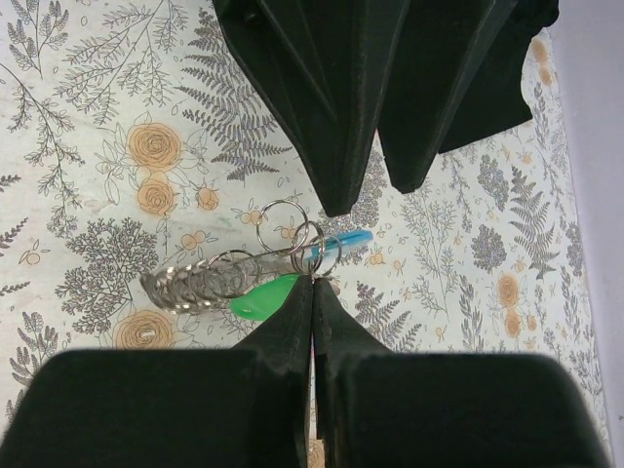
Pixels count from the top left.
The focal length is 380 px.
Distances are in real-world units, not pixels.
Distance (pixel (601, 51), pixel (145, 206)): 26 inches
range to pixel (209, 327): 12 inches
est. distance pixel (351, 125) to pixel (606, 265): 24 inches
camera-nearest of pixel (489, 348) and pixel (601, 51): Pixel (489, 348)
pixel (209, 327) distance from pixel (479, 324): 12 inches
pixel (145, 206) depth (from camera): 11 inches
